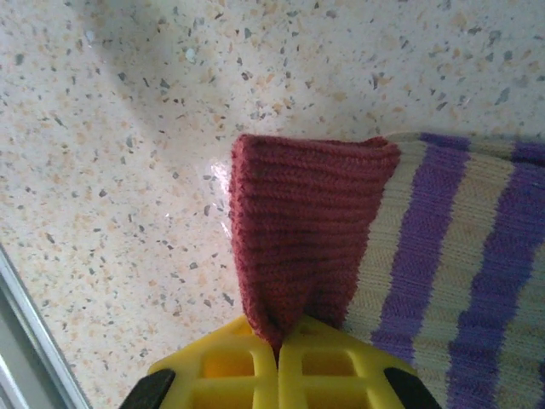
Now find how far the spot at column 310, row 80 is from the beige striped sock at column 426, row 256. Roughly is fine.
Answer:
6 centimetres.
Are the camera and the beige striped sock at column 426, row 256 separated by more than 4.2 centimetres? Write 1 for yes and 0 for no.
Answer:
1
Tell me: the spot at column 180, row 173 or the spot at column 353, row 199, which is nearer the camera?
Answer:
The spot at column 353, row 199.
